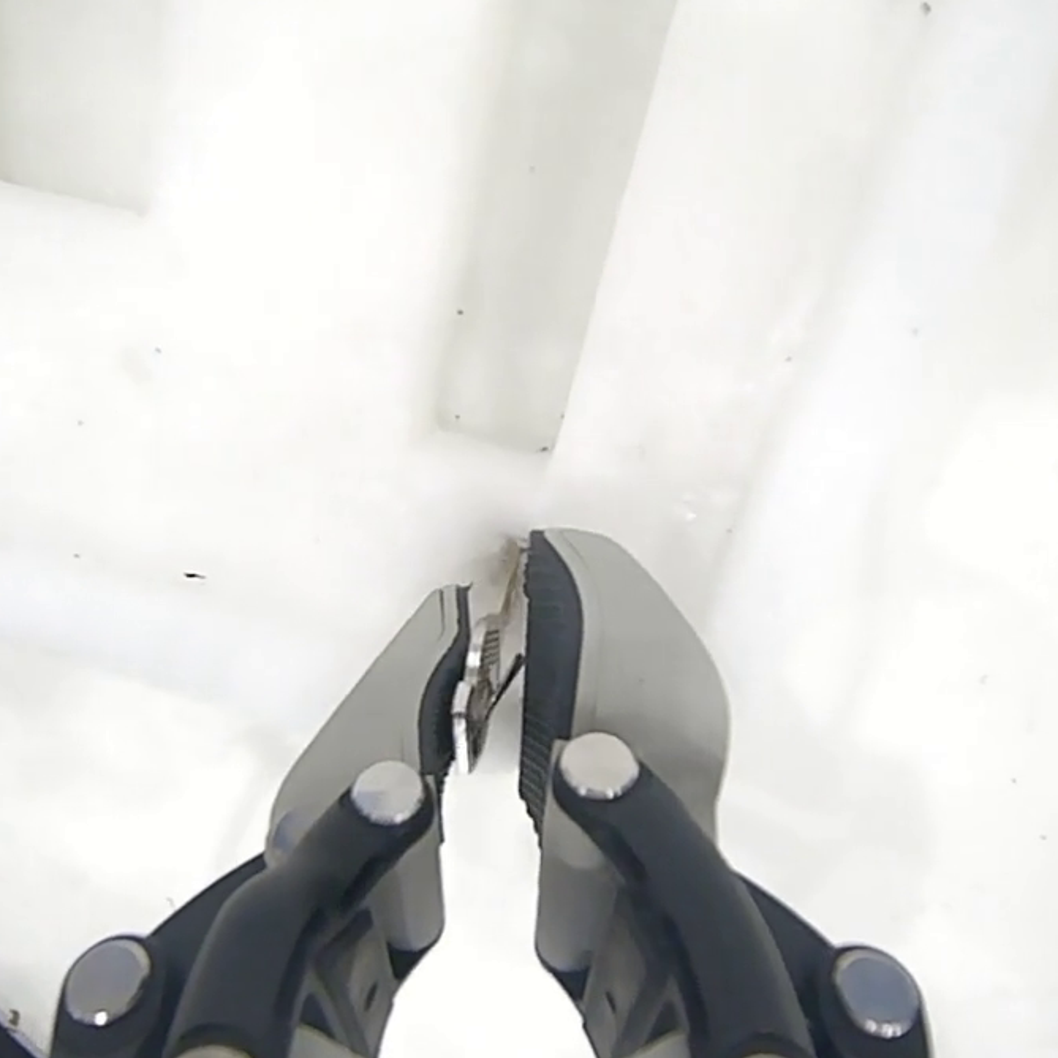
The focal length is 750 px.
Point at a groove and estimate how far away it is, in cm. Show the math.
Location: (502, 304)
Edges: (497, 91), (642, 124)
Size in pixels = sqrt((642 - 497)**2 + (124 - 91)**2) = 149 px
True size ~ 2.3 cm
Distance = focal length * true size / size in pixels = 750 * 2.3 / 149 = 11.6 cm
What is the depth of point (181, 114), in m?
0.118
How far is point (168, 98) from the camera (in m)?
0.118
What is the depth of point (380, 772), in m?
0.088
